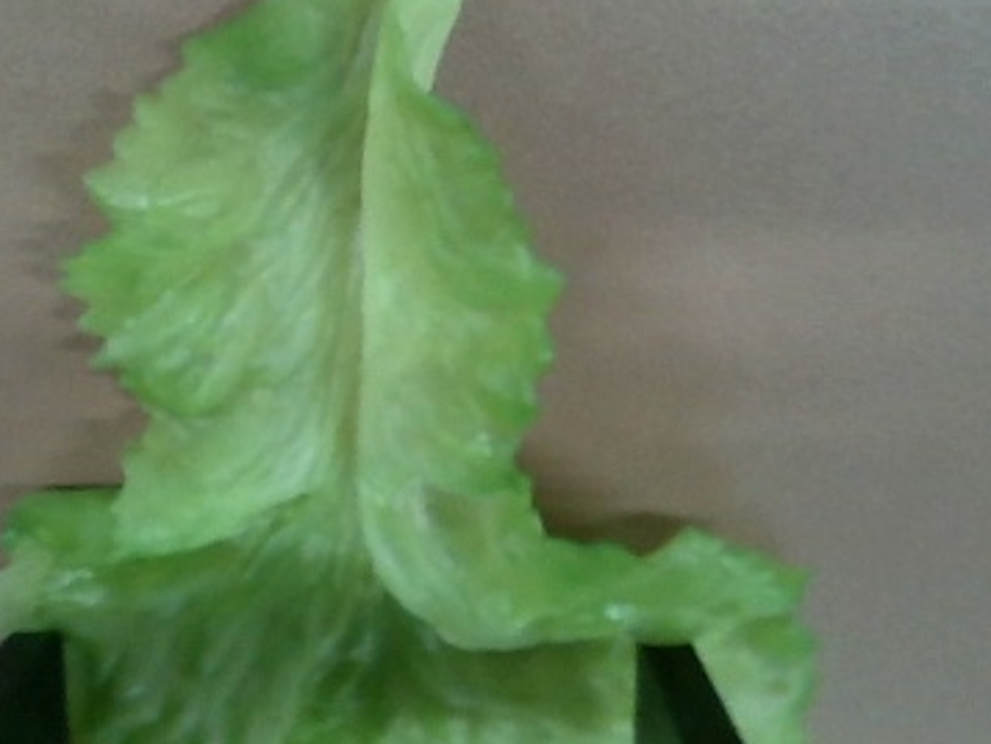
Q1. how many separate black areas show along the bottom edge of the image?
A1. two

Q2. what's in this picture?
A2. A close-up of a green lettuce leaf with a pale central rib and ragged edges, in front of a plain brownish-grey surface.

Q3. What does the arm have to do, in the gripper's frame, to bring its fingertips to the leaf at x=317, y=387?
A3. left 0.2 inches, then up 1.9 inches, then back 0.8 inches

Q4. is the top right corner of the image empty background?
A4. yes, just background

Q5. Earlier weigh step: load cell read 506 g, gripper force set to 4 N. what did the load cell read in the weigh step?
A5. 506 g

